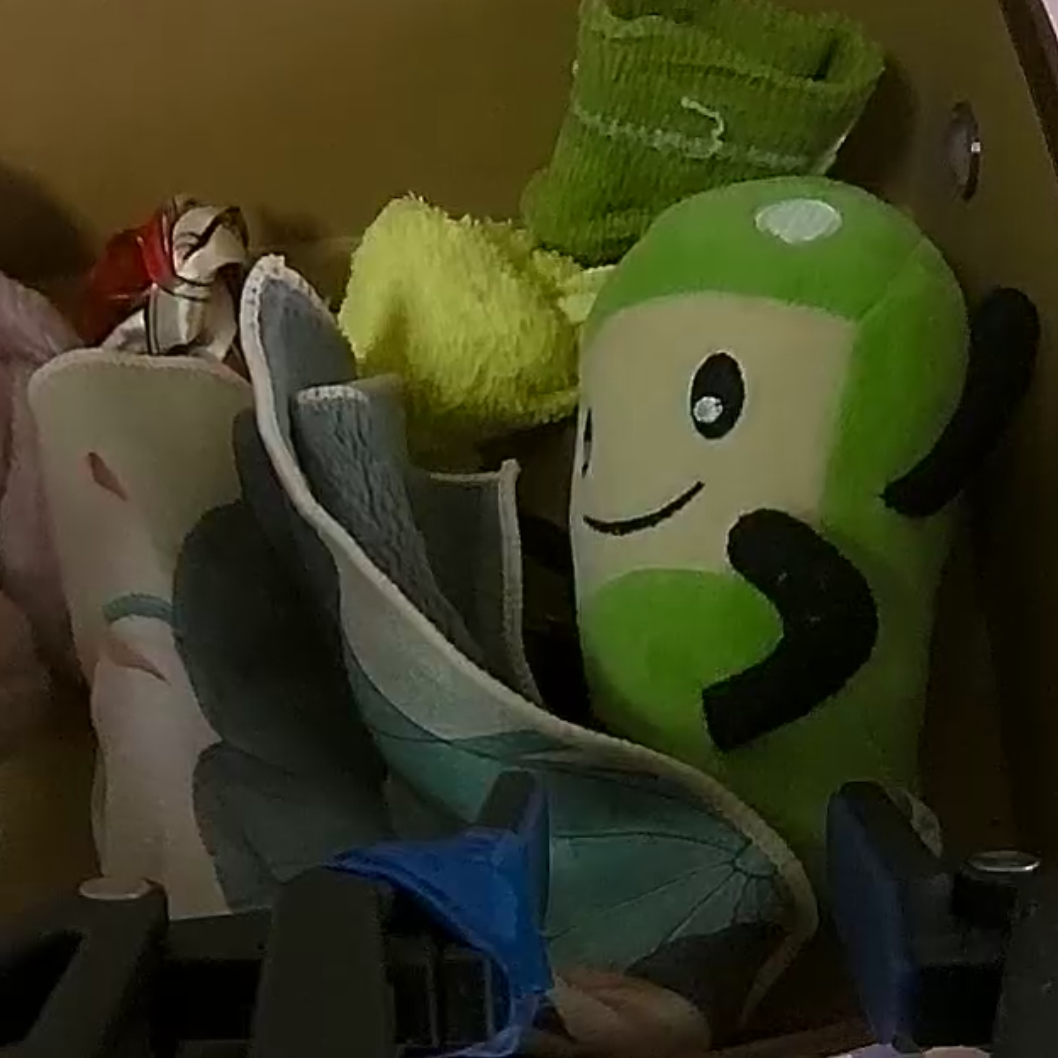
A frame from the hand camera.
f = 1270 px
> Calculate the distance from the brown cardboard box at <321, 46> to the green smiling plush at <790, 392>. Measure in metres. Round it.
0.14 metres.
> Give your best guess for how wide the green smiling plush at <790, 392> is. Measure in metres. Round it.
0.07 metres.
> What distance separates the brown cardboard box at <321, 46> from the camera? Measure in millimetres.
265 millimetres.
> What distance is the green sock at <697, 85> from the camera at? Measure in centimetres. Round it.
25 centimetres.
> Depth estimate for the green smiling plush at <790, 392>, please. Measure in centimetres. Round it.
21 centimetres.
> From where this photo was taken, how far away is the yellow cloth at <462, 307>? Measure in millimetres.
257 millimetres.
